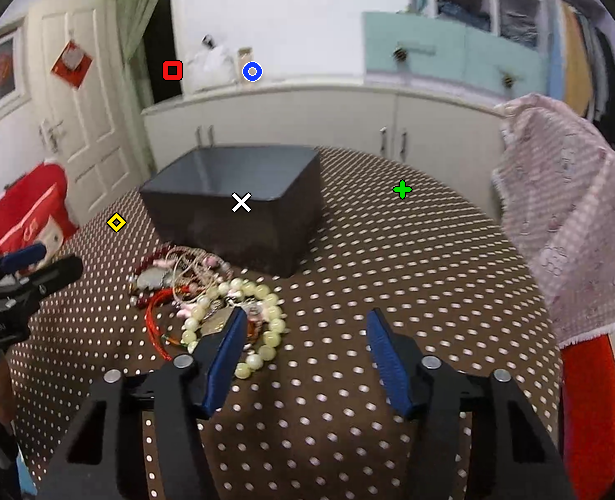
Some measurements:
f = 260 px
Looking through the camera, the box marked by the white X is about 0.151 m away.
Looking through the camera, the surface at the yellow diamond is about 0.272 m away.
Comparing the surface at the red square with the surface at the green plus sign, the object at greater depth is the surface at the red square.
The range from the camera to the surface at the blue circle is 1.025 m.
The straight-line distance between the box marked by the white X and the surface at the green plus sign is 0.200 m.
